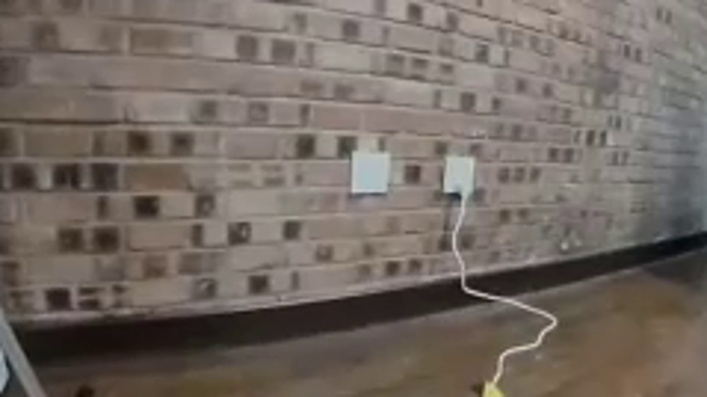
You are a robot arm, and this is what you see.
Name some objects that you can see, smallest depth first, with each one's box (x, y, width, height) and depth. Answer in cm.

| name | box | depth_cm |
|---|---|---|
| white wall outlet | [349, 151, 41, 45] | 98.5 |
| white wall outlet | [444, 154, 32, 44] | 110.4 |

